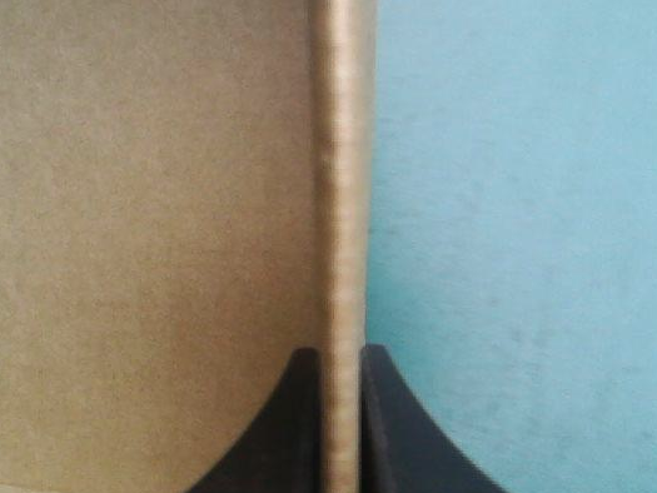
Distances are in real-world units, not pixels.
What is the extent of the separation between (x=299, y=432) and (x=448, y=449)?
0.81 inches

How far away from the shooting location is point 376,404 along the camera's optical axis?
95 mm

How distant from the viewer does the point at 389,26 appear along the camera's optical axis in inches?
10.73

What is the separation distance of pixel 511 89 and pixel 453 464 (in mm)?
222

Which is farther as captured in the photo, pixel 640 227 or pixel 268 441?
pixel 640 227

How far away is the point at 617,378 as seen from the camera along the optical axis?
264mm

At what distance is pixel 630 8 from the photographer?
269 mm

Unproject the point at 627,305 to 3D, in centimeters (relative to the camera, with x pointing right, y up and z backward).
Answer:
(12.7, -2.5, -26.5)

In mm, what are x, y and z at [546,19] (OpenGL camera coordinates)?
(95, 100, -270)

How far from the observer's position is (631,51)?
26.8 centimetres

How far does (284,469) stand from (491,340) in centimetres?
20.3

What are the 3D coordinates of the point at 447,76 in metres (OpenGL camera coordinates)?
(0.052, 0.075, -0.271)

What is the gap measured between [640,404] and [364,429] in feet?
0.708

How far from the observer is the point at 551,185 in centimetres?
26.8

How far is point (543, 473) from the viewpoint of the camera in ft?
0.866

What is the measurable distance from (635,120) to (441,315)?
119 millimetres

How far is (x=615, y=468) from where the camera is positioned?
0.263m

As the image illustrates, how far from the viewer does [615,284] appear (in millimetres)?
265

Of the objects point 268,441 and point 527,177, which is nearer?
point 268,441

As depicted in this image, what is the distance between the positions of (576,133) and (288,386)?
0.214 m

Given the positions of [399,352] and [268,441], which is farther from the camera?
[399,352]
